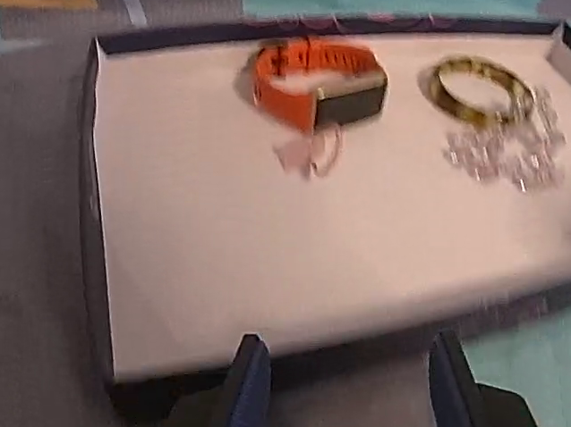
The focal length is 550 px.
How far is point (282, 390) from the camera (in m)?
0.166
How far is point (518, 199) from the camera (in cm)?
25.0
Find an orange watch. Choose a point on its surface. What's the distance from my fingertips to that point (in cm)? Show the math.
Where the fingertips would meet: at (346, 352), depth ≈ 13.1 cm
Orange watch: at (344, 102), depth ≈ 25.0 cm
Ahead = object depth − fingertip depth = 25.0 − 13.1 = 11.9 cm
Right of the fingertips ≈ -0.1 cm
Down from the fingertips ≈ -8.4 cm
Total distance = √(ahead² + right² + down²) = √(11.9² + (-0.1)² + (-8.4)²) = 14.6 cm
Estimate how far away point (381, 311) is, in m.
0.196
